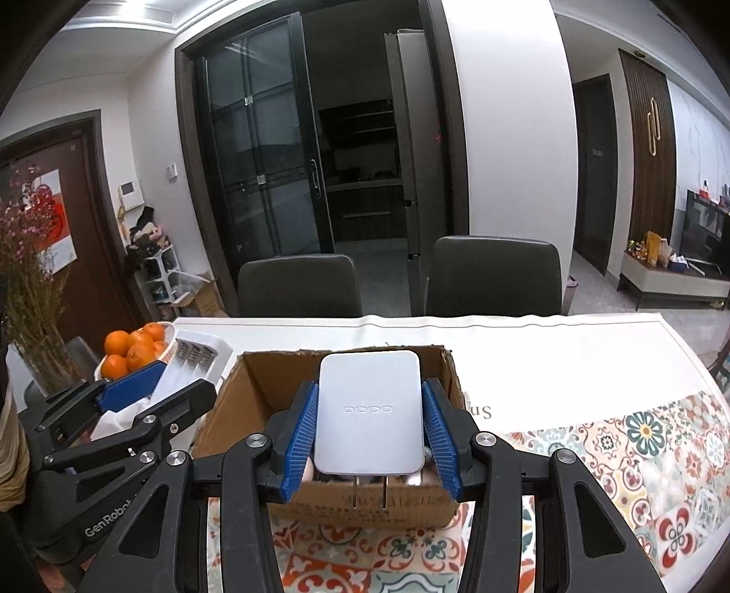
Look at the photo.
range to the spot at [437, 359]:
281 mm.
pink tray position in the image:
No pink tray in view.
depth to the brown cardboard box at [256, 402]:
315 mm.
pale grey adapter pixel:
[370, 411]
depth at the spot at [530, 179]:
1052 mm.
